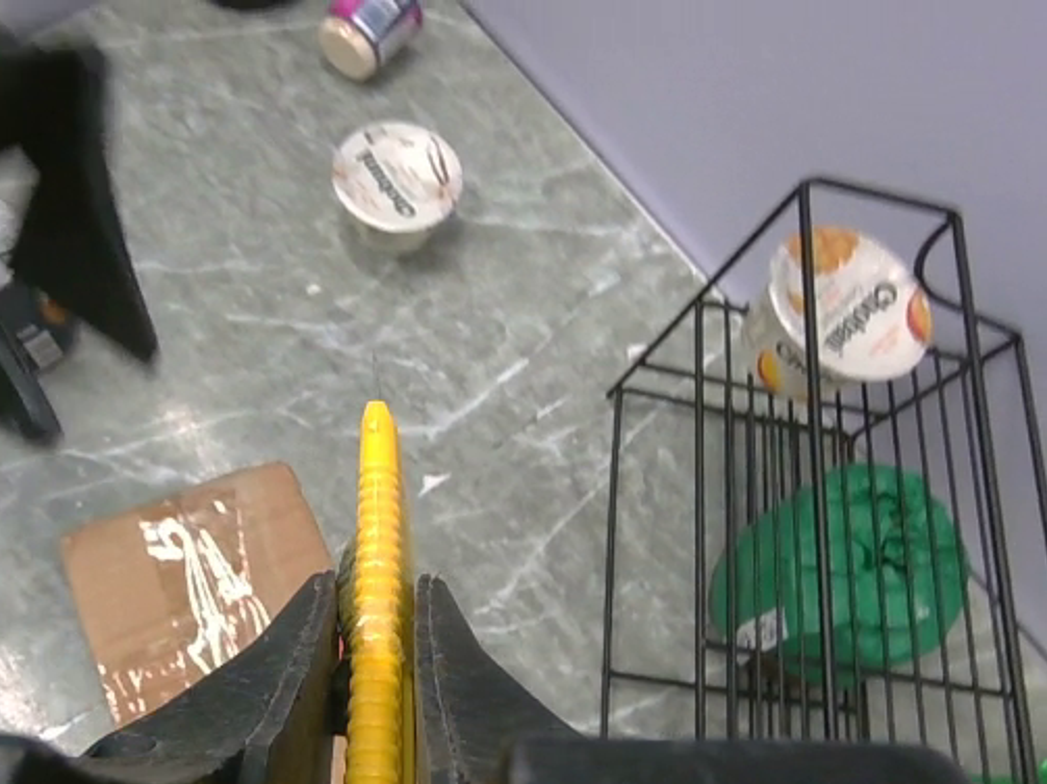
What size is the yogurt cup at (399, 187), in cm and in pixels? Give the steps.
True size: about 9.5 cm
Edge pixels: (349, 137), (438, 225)
Size in the image = sqrt((438 - 349)^2 + (225 - 137)^2) = 125 px
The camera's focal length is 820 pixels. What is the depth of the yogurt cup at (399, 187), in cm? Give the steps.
Depth = focal length * true size / size in the image = 820 * 9.5 / 125 = 62.3 cm
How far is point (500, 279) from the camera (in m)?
0.645
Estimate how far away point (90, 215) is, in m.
0.323
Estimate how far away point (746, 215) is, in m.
0.604
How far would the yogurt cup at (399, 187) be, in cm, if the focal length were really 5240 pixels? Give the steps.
Depth = focal length * true size / size in the image = 5240 * 9.5 / 125 = 398.2 cm
